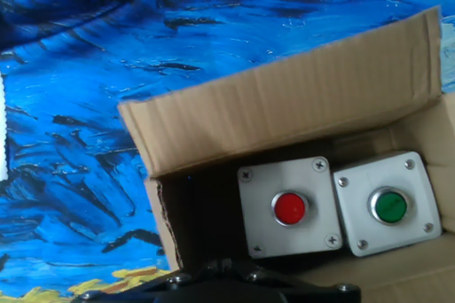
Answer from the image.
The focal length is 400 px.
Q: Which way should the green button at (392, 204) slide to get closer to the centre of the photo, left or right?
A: Left
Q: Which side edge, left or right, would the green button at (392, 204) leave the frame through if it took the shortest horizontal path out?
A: Right
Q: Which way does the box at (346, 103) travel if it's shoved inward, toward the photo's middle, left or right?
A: Left
